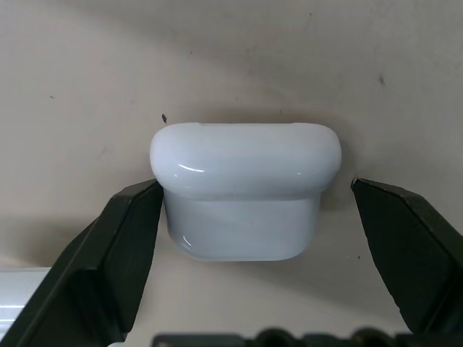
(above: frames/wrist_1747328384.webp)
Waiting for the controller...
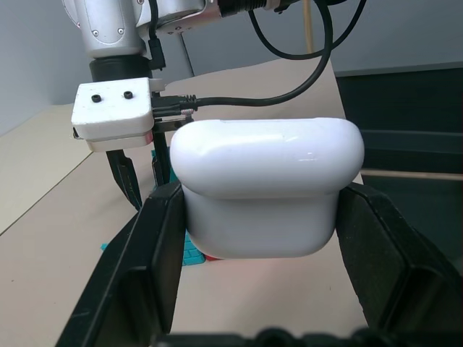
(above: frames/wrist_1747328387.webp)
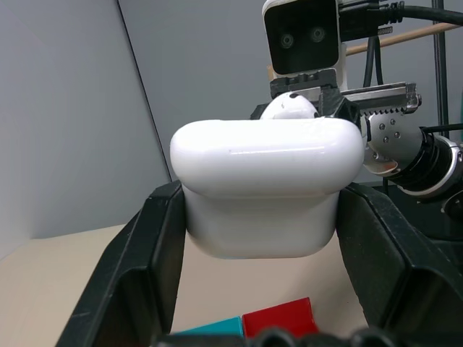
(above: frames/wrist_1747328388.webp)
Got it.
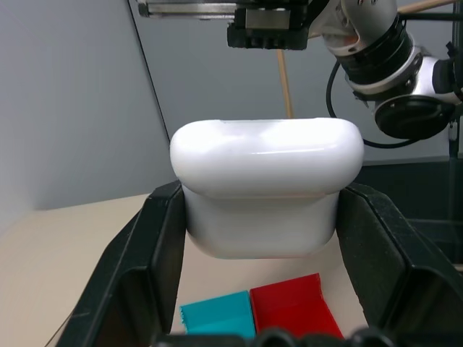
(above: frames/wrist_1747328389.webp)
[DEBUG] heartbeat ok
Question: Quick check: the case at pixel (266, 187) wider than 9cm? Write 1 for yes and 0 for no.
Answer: 0

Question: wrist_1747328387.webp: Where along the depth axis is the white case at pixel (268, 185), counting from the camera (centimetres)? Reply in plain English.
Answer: It's 7.5cm away.

